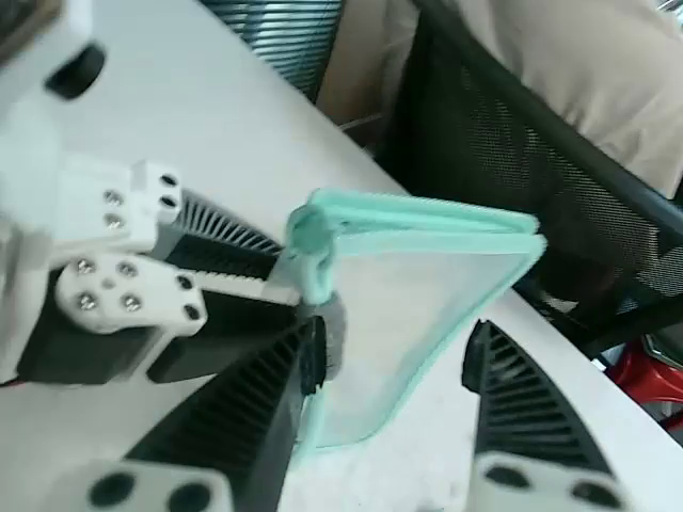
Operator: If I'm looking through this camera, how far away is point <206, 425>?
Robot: approximately 9.0 cm
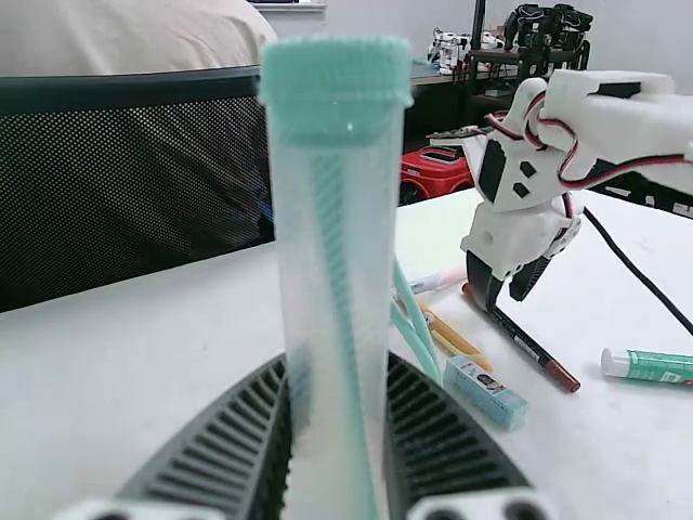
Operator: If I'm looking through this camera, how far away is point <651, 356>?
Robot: approximately 33.7 cm
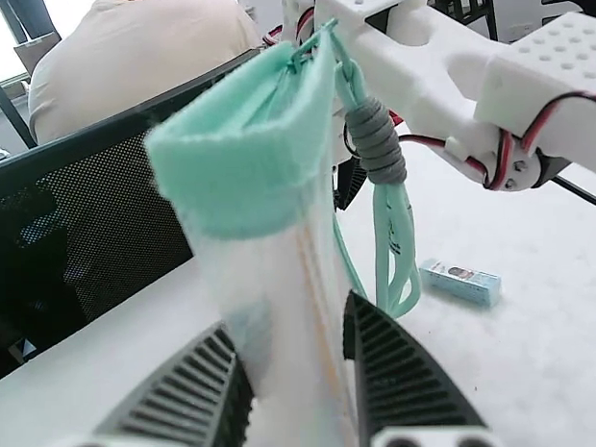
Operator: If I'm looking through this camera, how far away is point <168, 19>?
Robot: approximately 73.4 cm
